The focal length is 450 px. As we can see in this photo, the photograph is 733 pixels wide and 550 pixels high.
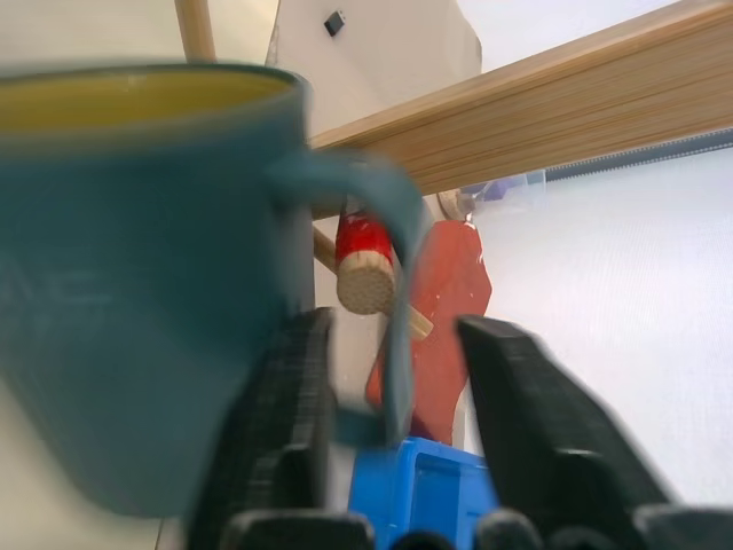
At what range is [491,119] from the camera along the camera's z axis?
0.12 metres

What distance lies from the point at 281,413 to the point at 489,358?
0.04 m

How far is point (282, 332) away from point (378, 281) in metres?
0.03

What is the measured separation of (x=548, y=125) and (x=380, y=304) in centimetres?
6.2

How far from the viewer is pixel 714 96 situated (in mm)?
98

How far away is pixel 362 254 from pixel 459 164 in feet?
0.16

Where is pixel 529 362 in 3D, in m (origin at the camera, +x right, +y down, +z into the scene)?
(0.028, 0.015, 0.076)

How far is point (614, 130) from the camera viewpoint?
109 mm

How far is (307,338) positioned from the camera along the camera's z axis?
0.08m

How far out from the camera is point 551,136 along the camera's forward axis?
0.378ft

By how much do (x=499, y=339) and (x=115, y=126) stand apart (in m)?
0.10

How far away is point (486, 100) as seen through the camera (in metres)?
0.11

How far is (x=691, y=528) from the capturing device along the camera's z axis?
5.2 cm

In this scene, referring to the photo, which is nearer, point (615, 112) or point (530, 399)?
point (530, 399)

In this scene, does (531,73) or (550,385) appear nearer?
(550,385)

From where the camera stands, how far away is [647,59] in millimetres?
96

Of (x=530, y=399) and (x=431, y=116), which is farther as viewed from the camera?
(x=431, y=116)

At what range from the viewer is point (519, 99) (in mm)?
109

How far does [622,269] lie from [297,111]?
2.727 ft

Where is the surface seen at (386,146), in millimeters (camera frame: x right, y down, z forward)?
(7, -37, 131)

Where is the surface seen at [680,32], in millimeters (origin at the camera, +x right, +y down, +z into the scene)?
(65, -49, 91)
